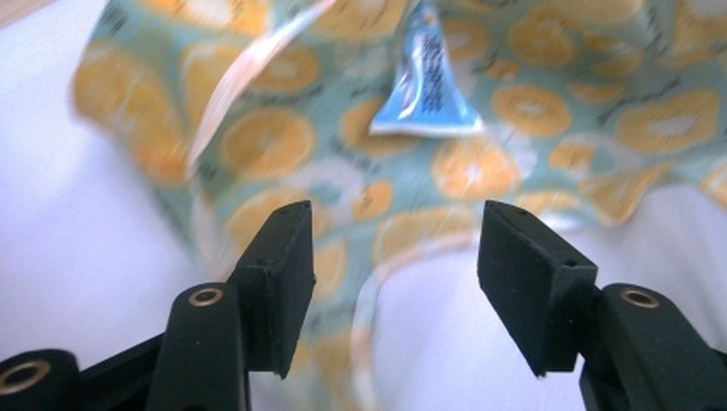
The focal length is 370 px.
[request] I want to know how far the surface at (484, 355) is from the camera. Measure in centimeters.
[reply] I'd estimate 15.9cm.
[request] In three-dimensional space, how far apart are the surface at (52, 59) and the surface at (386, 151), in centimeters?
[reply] They're about 22.3cm apart.
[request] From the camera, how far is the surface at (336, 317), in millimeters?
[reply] Roughly 159mm from the viewpoint.
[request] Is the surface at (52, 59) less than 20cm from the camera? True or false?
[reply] False.
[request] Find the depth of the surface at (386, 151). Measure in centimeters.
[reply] 20.6cm from the camera.
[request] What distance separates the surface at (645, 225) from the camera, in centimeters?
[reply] Roughly 19.2cm.
